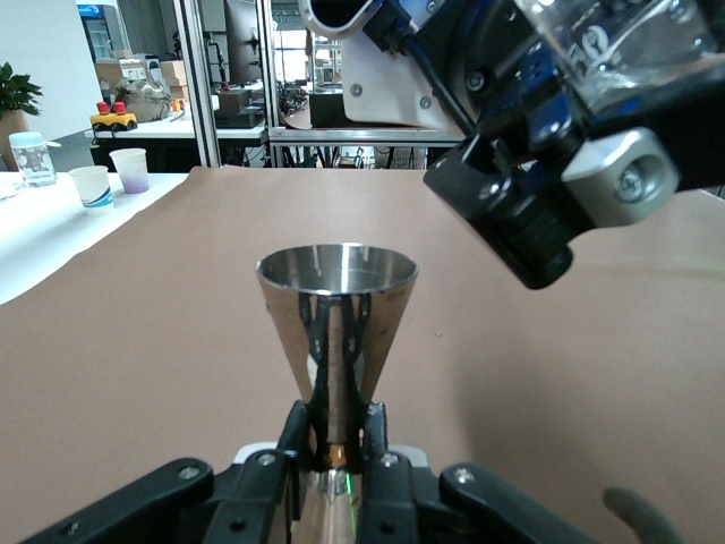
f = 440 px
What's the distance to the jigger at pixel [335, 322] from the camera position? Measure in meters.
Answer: Approximately 0.112 m.
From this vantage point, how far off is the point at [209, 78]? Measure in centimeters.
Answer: Its depth is about 103.8 cm.
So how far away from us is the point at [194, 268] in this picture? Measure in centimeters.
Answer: Roughly 64.4 cm.
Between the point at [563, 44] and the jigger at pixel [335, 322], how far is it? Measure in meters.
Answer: Around 0.136 m, point to point.
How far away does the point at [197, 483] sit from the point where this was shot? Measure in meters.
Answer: It's about 0.108 m away.
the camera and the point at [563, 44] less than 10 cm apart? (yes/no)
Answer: no
